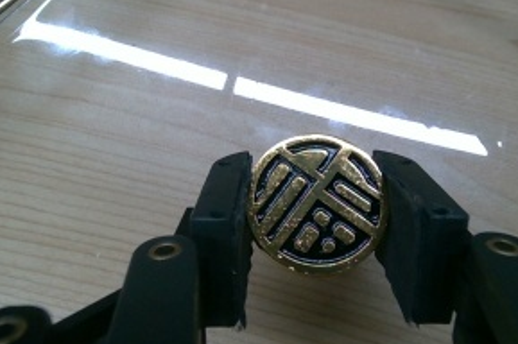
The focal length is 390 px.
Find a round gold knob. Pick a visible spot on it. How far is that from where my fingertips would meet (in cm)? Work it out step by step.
Where the fingertips would meet: pixel (309, 176), depth ≈ 11.2 cm
Round gold knob: pixel (314, 194), depth ≈ 8.4 cm
Forward = object depth − fingertip depth = 8.4 − 11.2 = -2.8 cm
Right of the fingertips ≈ -0.1 cm
Down from the fingertips ≈ 0.2 cm
Straight-line distance = √(forward² + right² + down²) = √((-2.8)² + (-0.1)² + 0.2²) = 2.8 cm
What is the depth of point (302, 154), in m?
0.087
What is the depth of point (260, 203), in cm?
8.6
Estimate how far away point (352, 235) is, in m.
0.082
